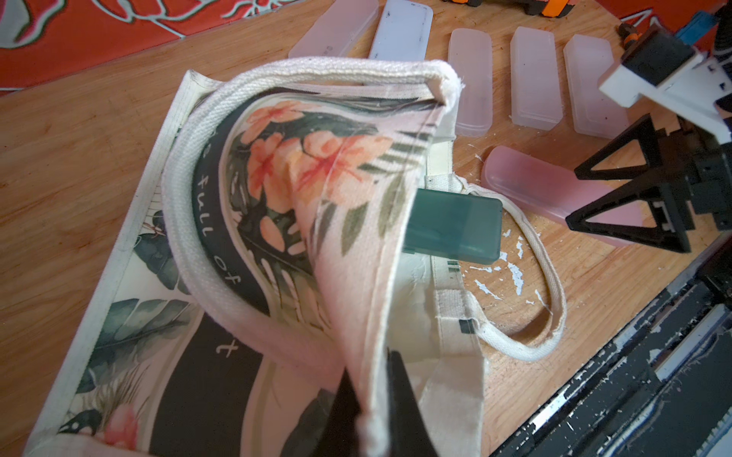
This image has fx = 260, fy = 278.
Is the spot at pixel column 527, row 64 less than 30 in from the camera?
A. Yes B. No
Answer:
A
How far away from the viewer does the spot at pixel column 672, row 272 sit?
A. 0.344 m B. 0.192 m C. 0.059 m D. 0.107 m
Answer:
A
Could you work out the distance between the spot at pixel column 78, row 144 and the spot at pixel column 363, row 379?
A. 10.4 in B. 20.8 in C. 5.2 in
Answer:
B
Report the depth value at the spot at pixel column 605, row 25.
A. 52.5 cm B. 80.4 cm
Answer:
A
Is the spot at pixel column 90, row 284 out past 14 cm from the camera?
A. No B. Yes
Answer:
B
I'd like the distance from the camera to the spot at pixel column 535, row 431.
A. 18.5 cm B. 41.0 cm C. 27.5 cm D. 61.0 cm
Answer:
C
